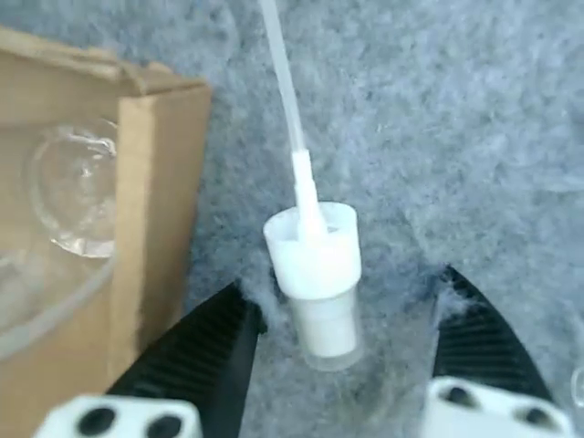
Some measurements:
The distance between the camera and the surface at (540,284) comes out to 116 millimeters.
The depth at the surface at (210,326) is 102 millimeters.
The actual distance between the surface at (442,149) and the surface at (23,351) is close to 147 millimeters.
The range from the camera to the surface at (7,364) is 141 millimeters.
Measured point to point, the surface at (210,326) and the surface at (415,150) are 68 millimeters apart.
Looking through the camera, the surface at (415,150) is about 105 millimeters away.
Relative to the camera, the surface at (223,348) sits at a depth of 97 millimeters.
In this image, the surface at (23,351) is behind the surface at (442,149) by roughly 34 millimeters.
